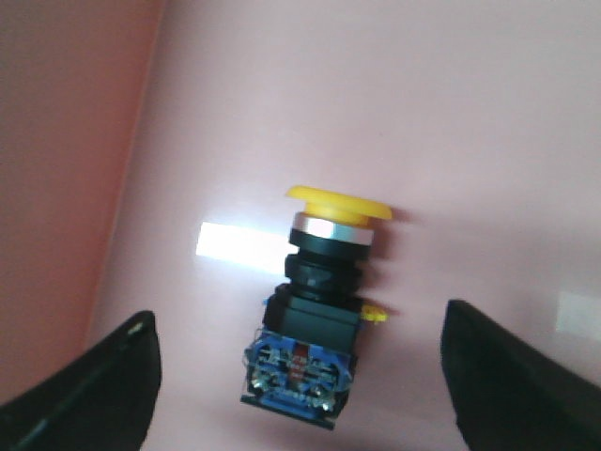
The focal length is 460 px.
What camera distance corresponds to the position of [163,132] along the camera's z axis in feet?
0.664

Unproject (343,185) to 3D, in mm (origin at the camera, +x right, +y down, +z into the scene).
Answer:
(19, -12, 190)

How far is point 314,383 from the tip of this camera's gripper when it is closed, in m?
0.048

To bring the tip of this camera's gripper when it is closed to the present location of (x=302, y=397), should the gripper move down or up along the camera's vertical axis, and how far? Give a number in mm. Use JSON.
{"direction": "down", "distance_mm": 30}

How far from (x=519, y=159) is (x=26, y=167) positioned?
0.581 ft

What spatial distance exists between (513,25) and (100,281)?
0.200m

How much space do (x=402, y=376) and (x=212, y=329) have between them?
0.255 feet

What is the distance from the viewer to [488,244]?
17.9cm

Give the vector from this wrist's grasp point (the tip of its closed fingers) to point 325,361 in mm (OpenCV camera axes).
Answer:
(7, 18, 41)

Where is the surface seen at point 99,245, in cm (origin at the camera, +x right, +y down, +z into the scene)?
(-8.3, 1.3, 19.5)

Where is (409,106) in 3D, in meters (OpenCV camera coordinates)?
(0.046, -0.044, 0.189)

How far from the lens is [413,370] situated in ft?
0.586

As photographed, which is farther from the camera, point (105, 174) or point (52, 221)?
point (105, 174)

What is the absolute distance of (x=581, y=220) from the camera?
17.6cm

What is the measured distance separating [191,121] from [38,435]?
0.505 feet

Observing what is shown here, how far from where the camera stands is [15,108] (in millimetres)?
145

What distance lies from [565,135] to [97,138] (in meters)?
0.182

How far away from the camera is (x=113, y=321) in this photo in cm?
19.6

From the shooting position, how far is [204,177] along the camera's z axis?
198 millimetres

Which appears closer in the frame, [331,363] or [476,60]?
[331,363]

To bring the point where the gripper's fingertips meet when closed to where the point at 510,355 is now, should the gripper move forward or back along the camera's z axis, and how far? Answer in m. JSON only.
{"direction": "back", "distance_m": 0.030}

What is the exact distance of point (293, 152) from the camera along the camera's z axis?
19.3 cm

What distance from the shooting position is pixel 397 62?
191 mm

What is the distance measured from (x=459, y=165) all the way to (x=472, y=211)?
0.019 m

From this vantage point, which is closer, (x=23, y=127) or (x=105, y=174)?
(x=23, y=127)
